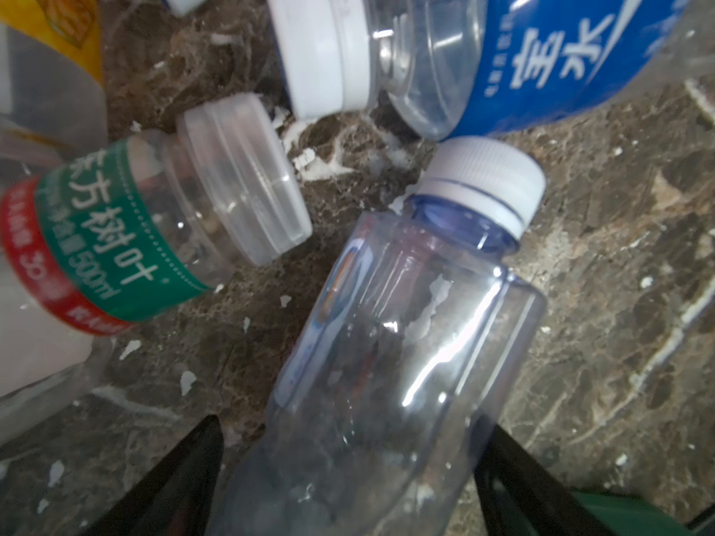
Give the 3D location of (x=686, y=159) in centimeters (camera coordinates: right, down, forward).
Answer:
(13.9, -4.3, 13.3)

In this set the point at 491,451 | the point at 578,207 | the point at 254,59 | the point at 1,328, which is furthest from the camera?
the point at 578,207

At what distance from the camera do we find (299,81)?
0.07 m

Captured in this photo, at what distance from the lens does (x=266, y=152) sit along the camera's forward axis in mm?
65

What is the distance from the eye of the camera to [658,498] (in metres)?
0.14

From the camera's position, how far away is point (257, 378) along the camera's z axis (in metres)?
0.11

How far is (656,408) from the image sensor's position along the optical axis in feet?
0.45

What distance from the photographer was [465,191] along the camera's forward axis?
0.248 ft

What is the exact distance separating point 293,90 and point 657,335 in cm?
17.1

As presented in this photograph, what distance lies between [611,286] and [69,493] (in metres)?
0.22

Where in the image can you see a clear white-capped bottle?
[391, 334]

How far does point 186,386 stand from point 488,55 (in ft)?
0.43

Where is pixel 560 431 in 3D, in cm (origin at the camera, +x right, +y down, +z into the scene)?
(8.4, 6.4, 13.2)

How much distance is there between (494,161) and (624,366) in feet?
0.38

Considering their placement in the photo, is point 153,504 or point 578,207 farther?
point 578,207

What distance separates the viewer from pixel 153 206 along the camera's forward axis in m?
0.06

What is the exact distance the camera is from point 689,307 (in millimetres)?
137

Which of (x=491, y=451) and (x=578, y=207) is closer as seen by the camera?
(x=491, y=451)
